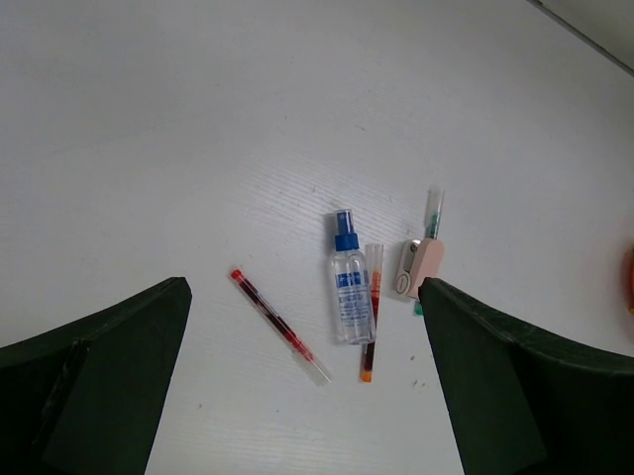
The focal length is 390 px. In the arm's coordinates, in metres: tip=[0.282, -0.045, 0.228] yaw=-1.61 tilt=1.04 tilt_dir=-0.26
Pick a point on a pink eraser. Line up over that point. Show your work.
Pink eraser: pixel (430, 251)
Where the gripper would land: (231, 285)
Error right in the image ~ 0.191 m
Error up in the image ~ 0.033 m
Image right, in the arm's axes = (cos(yaw), sin(yaw)) = (cos(-1.61), sin(-1.61)) = (-0.039, -0.999)
Image up, in the arm's axes = (-sin(yaw), cos(yaw)) = (0.999, -0.039)
Move = error right * image right + error up * image up = 0.191 * (-0.039, -0.999) + 0.033 * (0.999, -0.039) = (0.026, -0.192) m
Goal = tip + move = (0.282, -0.045) + (0.026, -0.192) = (0.308, -0.237) m
Distance to move = sqrt(0.026**2 + (-0.192)**2) = 0.194 m
Already lined up (within 0.02 m)? 0.194 >= 0.02, so no
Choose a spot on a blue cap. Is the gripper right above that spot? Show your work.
Blue cap: pixel (347, 239)
Where the gripper would land: (231, 285)
Error right in the image ~ 0.105 m
Error up in the image ~ 0.043 m
Image right, in the arm's axes = (cos(yaw), sin(yaw)) = (cos(-1.61), sin(-1.61)) = (-0.039, -0.999)
Image up, in the arm's axes = (-sin(yaw), cos(yaw)) = (0.999, -0.039)
Move = error right * image right + error up * image up = 0.105 * (-0.039, -0.999) + 0.043 * (0.999, -0.039) = (0.039, -0.107) m
Goal = tip + move = (0.282, -0.045) + (0.039, -0.107) = (0.321, -0.152) m
Distance to move = sqrt(0.039**2 + (-0.107)**2) = 0.114 m
Lined up (within 0.02 m)? 0.114 >= 0.02, so no
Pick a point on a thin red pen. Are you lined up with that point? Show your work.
Thin red pen: pixel (304, 356)
Where the gripper would land: (231, 285)
Error right in the image ~ 0.070 m
Error up in the image ~ -0.068 m
Image right, in the arm's axes = (cos(yaw), sin(yaw)) = (cos(-1.61), sin(-1.61)) = (-0.039, -0.999)
Image up, in the arm's axes = (-sin(yaw), cos(yaw)) = (0.999, -0.039)
Move = error right * image right + error up * image up = 0.070 * (-0.039, -0.999) + (-0.068) * (0.999, -0.039) = (-0.071, -0.067) m
Goal = tip + move = (0.282, -0.045) + (-0.071, -0.067) = (0.211, -0.112) m
Distance to move = sqrt((-0.071)**2 + (-0.067)**2) = 0.098 m
Lined up (within 0.02 m)? 0.098 >= 0.02, so no
